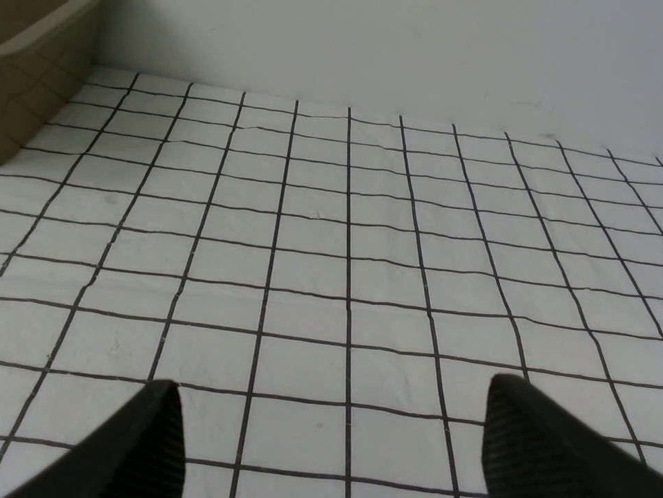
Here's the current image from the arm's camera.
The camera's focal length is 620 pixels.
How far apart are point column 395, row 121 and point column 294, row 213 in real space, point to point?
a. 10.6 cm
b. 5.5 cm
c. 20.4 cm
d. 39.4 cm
c
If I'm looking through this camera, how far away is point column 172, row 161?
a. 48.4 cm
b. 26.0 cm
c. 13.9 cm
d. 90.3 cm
a
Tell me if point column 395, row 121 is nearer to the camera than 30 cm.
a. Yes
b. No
b
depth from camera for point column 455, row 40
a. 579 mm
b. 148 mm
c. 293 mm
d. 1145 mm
a
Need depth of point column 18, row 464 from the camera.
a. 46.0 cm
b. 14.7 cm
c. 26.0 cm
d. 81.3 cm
c
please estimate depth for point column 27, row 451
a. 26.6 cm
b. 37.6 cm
a
